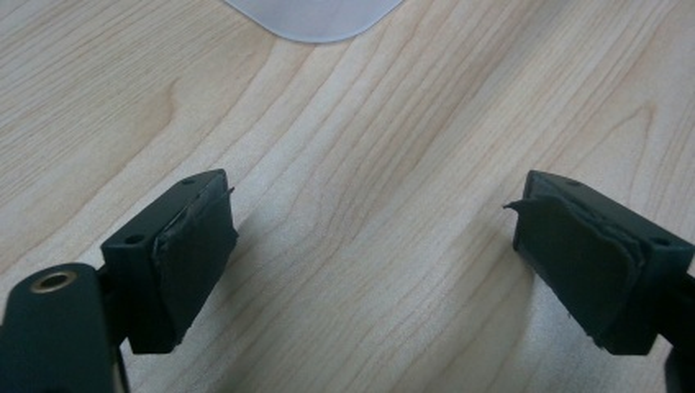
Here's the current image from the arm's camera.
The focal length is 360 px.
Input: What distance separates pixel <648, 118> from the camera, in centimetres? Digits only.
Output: 12.0
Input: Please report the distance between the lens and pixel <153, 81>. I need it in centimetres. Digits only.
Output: 12.5
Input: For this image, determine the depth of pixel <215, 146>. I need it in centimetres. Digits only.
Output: 11.4
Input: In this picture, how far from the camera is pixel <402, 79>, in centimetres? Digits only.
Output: 12.6
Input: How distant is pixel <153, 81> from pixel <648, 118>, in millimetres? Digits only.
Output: 171
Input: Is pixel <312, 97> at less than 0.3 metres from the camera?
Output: yes
